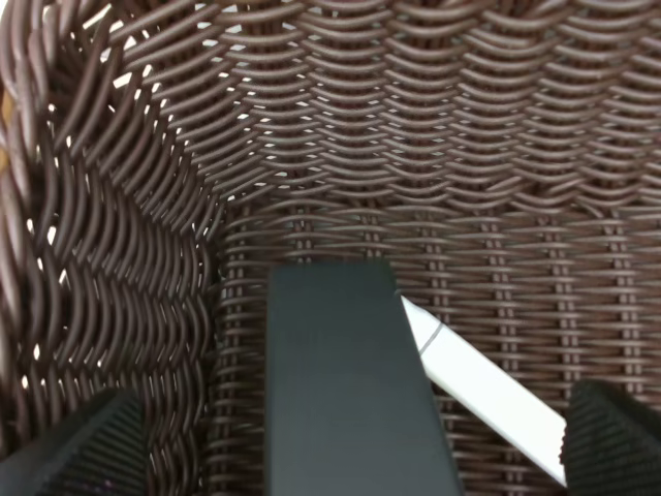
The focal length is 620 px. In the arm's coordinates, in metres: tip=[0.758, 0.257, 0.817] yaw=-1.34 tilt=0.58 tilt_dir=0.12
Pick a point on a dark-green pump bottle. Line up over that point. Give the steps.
Dark-green pump bottle: pixel (346, 372)
Spot straight below the gripper: (353, 405)
Error right in the image: about -0.001 m
Error up in the image: about 0.006 m
Image right, in the arm's axes = (cos(yaw), sin(yaw)) = (cos(-1.34), sin(-1.34)) = (0.229, -0.973)
Image up, in the arm's axes = (-sin(yaw), cos(yaw)) = (0.973, 0.229)
Move = error right * image right + error up * image up = -0.001 * (0.229, -0.973) + 0.006 * (0.973, 0.229) = (0.006, 0.002) m
New position = tip + move = (0.758, 0.257) + (0.006, 0.002) = (0.764, 0.259) m
Distance to move = sqrt(0.006^2 + 0.002^2) = 0.006 m
Already lined up (within 0.02 m)? 0.006 < 0.02, so yes
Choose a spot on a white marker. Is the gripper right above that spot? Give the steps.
White marker: pixel (486, 388)
Spot straight below the gripper: (353, 405)
Error right in the image: about 0.048 m
Error up in the image: about 0.001 m
Image right, in the arm's axes = (cos(yaw), sin(yaw)) = (cos(-1.34), sin(-1.34)) = (0.229, -0.973)
Image up, in the arm's axes = (-sin(yaw), cos(yaw)) = (0.973, 0.229)
Move = error right * image right + error up * image up = 0.048 * (0.229, -0.973) + 0.001 * (0.973, 0.229) = (0.012, -0.046) m
New position = tip + move = (0.758, 0.257) + (0.012, -0.046) = (0.770, 0.211) m
Distance to move = sqrt(0.012^2 + (-0.046)^2) = 0.048 m
Lined up (within 0.02 m)? 0.048 >= 0.02, so no
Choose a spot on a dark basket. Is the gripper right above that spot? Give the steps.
Dark basket: pixel (414, 124)
Spot straight below the gripper: (353, 405)
Error right in the image: about 0.025 m
Error up in the image: about 0.078 m
Image right, in the arm's axes = (cos(yaw), sin(yaw)) = (cos(-1.34), sin(-1.34)) = (0.229, -0.973)
Image up, in the arm's axes = (-sin(yaw), cos(yaw)) = (0.973, 0.229)
Move = error right * image right + error up * image up = 0.025 * (0.229, -0.973) + 0.078 * (0.973, 0.229) = (0.082, -0.006) m
New position = tip + move = (0.758, 0.257) + (0.082, -0.006) = (0.840, 0.251) m
Distance to move = sqrt(0.082^2 + (-0.006)^2) = 0.082 m
Lined up (within 0.02 m)? 0.082 >= 0.02, so no
